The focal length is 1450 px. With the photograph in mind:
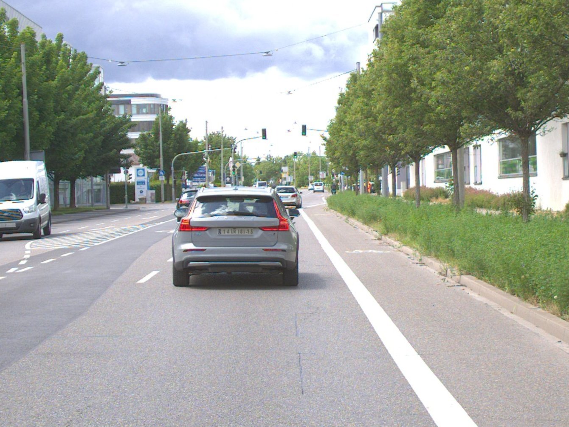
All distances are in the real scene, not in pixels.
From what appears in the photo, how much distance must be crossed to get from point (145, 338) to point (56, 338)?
0.90 m

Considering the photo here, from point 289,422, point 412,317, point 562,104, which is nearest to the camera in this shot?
point 289,422

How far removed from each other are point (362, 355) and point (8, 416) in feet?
14.1

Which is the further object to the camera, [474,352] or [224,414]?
[474,352]

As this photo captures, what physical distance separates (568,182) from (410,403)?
5271 cm

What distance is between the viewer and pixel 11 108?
70.2 m

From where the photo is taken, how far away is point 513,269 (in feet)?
59.6

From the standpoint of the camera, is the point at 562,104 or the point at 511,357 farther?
the point at 562,104

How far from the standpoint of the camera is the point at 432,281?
23266 mm

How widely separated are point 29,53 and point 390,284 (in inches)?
2282

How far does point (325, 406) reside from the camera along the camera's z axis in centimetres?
1000

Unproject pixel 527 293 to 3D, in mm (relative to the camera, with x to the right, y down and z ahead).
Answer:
(2979, 974, 17828)

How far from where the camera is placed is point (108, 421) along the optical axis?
30.7 feet

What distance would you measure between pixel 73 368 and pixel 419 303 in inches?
295

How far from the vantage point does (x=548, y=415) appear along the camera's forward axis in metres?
9.67

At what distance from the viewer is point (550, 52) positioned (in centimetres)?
1692

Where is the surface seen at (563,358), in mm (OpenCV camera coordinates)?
(2451, 1267, 12784)

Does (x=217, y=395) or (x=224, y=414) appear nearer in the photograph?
(x=224, y=414)

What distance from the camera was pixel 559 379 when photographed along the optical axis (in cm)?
1145

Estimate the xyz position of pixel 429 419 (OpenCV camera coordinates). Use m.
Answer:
(0.95, 1.35, 9.55)

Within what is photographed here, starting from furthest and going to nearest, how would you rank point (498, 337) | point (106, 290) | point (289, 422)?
point (106, 290)
point (498, 337)
point (289, 422)

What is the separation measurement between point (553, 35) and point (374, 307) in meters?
4.11

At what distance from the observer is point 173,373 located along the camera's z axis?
11.6 metres
